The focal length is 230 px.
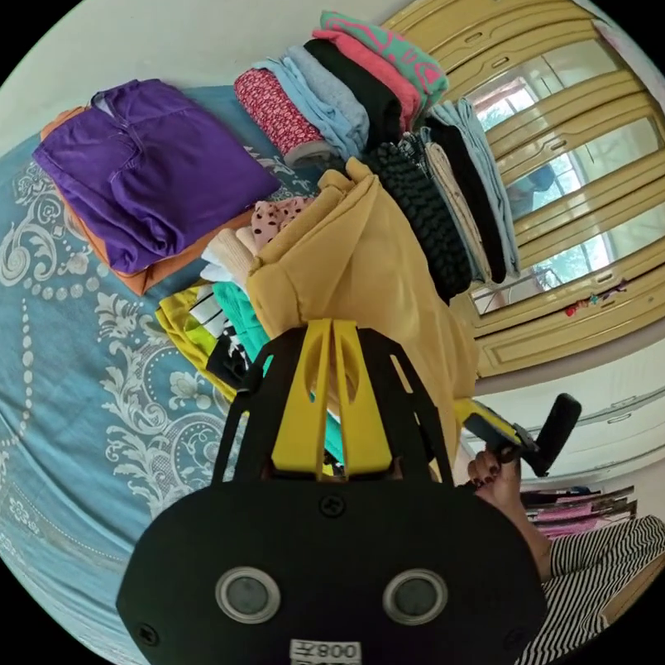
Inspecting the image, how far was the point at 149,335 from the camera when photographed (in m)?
0.22

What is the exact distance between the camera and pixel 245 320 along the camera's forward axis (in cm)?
19.0

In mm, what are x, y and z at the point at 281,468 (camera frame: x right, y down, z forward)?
(-15, 40, 61)

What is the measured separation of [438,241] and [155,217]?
0.51m

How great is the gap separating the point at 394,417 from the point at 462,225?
50.7 centimetres

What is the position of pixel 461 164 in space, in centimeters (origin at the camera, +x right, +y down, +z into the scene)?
(26.0, -33.5, 34.6)

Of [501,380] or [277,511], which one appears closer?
[277,511]

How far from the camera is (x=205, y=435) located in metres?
0.23

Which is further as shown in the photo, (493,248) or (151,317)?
(493,248)

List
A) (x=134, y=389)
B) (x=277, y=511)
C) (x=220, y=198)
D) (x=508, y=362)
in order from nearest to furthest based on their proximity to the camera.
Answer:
(x=277, y=511) → (x=134, y=389) → (x=220, y=198) → (x=508, y=362)

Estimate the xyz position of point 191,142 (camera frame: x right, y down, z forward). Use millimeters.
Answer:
(-220, -295, 245)

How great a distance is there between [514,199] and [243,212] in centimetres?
90.8

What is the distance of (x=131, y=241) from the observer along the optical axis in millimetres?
165

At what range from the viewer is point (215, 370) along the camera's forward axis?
22.1 centimetres

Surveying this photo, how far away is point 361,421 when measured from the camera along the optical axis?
0.07 meters

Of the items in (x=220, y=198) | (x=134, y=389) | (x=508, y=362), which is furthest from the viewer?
(x=508, y=362)

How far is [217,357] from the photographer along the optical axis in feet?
0.72

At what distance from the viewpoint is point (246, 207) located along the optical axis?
296 millimetres

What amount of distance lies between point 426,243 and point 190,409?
522 millimetres

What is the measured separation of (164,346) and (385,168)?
0.52 meters

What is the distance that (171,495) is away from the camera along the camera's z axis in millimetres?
185

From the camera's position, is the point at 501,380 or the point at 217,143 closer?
the point at 217,143

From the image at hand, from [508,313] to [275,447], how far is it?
117.3cm
